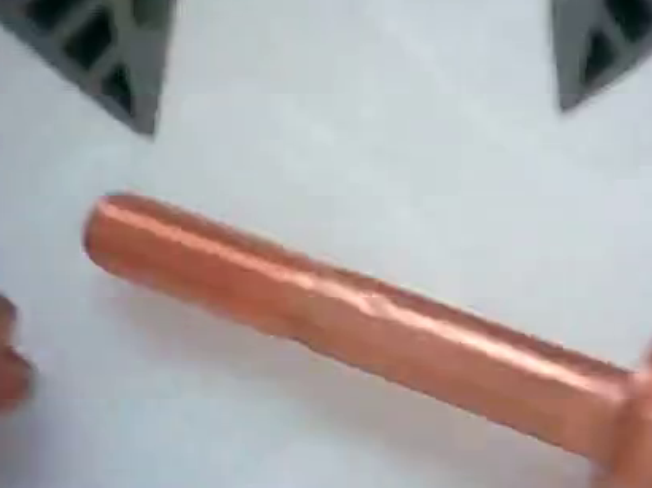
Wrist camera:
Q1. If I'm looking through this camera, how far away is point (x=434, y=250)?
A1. roughly 189mm

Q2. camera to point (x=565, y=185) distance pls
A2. roughly 178mm

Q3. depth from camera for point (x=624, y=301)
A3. roughly 194mm

